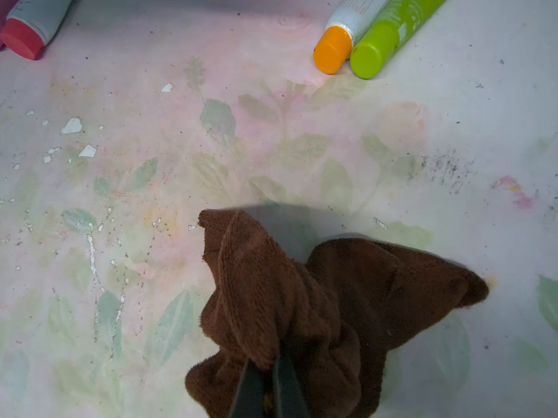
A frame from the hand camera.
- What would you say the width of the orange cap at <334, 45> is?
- I'd estimate 2.7 cm.
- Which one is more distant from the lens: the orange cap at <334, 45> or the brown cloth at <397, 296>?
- The orange cap is the farther one.
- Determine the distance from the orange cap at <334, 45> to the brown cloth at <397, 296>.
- About 19.2 cm, straight-line.
